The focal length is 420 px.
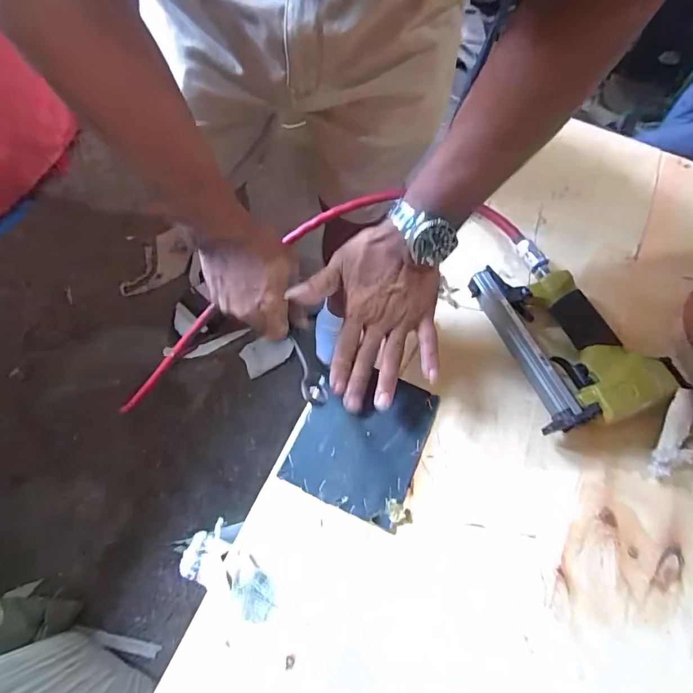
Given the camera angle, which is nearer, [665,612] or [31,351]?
[665,612]

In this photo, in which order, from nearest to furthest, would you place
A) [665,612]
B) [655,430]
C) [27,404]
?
[665,612], [655,430], [27,404]

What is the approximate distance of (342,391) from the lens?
1.323 feet

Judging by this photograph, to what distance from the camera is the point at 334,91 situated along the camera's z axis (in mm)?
475

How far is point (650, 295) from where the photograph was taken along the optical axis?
512 mm

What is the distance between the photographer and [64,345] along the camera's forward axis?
1023 mm

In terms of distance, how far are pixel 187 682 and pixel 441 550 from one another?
21.9 centimetres

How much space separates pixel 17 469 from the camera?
890 millimetres

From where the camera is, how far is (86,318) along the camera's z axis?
1.070 meters

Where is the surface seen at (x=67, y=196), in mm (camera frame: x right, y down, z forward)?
(-722, -390, 1076)

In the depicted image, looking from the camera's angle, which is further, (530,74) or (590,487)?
(590,487)

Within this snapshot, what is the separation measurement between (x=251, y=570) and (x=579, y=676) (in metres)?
0.266

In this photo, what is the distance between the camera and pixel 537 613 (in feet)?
1.108

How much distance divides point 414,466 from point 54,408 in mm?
950

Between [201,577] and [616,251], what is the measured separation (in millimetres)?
590

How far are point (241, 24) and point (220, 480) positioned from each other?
30.31 inches

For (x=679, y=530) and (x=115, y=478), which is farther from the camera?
(x=115, y=478)

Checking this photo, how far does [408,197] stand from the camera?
1.215 feet

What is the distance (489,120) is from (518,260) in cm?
22.5

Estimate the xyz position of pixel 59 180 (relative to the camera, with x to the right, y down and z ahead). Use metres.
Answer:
(-0.738, -0.426, 1.068)

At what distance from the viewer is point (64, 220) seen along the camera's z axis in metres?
1.067

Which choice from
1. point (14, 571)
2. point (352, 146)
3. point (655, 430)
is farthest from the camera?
point (14, 571)

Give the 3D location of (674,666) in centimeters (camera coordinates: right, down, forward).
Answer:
(26.1, 25.4, 33.0)
